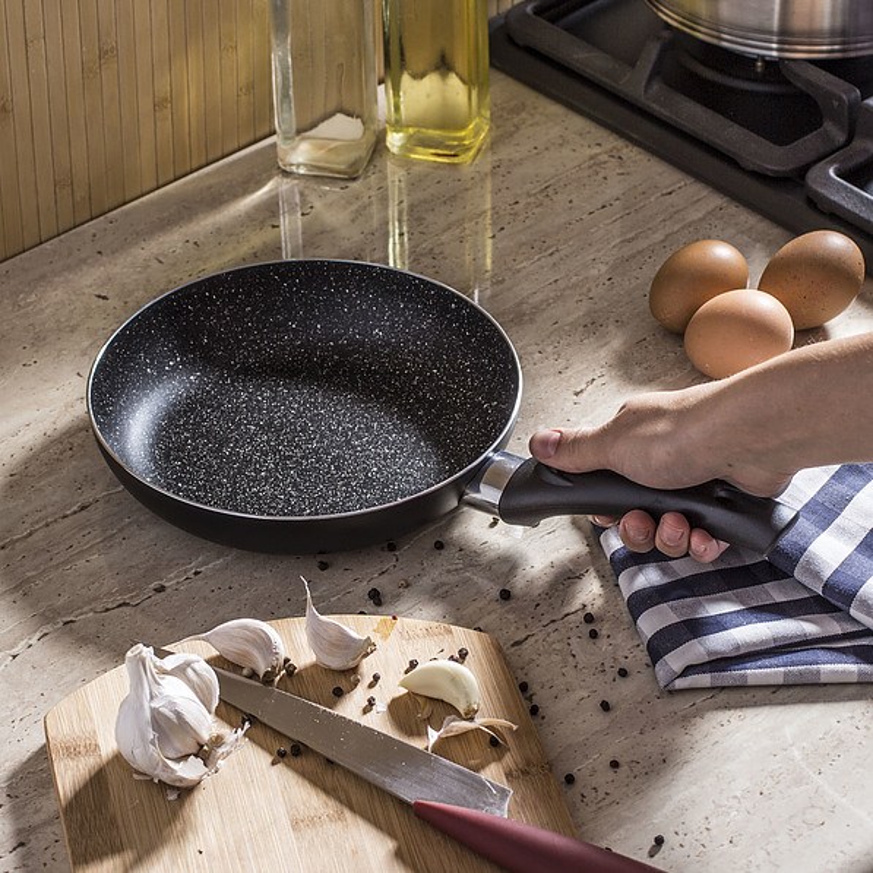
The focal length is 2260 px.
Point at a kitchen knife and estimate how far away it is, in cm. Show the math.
Pixel: (361, 747)
Opposite edges: (157, 654), (505, 812)
Apparent size = √((505 − 157)² + (812 − 654)²) = 382 px
Physical size ≈ 15.4 cm
Distance from the camera = focal length × physical size ÷ apparent size = 2260 × 15.4 ÷ 382 = 91.1 cm
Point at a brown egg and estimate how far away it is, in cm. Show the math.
Pixel: (737, 332)
Opposite edges: (686, 350), (788, 315)
Apparent size = √((788 − 686)² + (350 − 315)²) = 108 px
Physical size ≈ 5.3 cm
Distance from the camera = focal length × physical size ÷ apparent size = 2260 × 5.3 ÷ 108 = 110.9 cm
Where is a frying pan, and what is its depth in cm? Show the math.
Pixel: (339, 413)
Opposite edges: (94, 372), (790, 512)
Apparent size = √((790 − 94)² + (512 − 372)²) = 710 px
Physical size ≈ 34.5 cm
Distance from the camera = focal length × physical size ÷ apparent size = 2260 × 34.5 ÷ 710 = 109.8 cm
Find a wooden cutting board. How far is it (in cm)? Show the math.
Pixel: (304, 783)
Opposite edges: (59, 800), (537, 739)
Apparent size = √((537 − 59)² + (800 − 739)²) = 482 px
Physical size ≈ 19.2 cm
Distance from the camera = focal length × physical size ÷ apparent size = 2260 × 19.2 ÷ 482 = 90.0 cm
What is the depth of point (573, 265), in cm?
122.1
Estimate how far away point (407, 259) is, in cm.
122.6
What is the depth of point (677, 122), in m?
1.293
